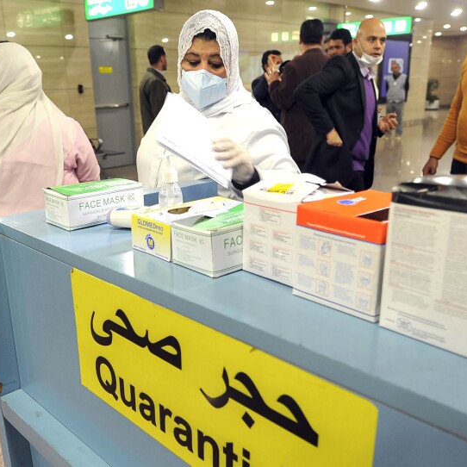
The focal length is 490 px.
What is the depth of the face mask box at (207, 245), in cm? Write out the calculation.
Edges: (172, 261), (242, 203)
Actual span ≈ 16.1 cm
Span in the image = √((242 − 172)² + (261 − 203)²) = 91 px
Distance = focal length × actual span / span in the image = 490 × 16.1 / 91 = 86.7 cm
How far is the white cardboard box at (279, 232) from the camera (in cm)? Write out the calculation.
Edges: (290, 176), (290, 286)
Actual span ≈ 18.2 cm
Span in the image = 286 − 176 = 110 px
Distance = focal length × actual span / span in the image = 490 × 18.2 / 110 = 81.1 cm
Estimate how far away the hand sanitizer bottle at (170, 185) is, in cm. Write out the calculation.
Edges: (170, 167), (170, 208)
Actual span ≈ 9.9 cm
Span in the image = 208 − 167 = 41 px
Distance = focal length × actual span / span in the image = 490 × 9.9 / 41 = 118.3 cm
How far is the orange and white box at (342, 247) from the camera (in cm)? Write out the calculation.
Edges: (371, 189), (371, 322)
Actual span ≈ 18.6 cm
Span in the image = 322 − 189 = 133 px
Distance = focal length × actual span / span in the image = 490 × 18.6 / 133 = 68.5 cm
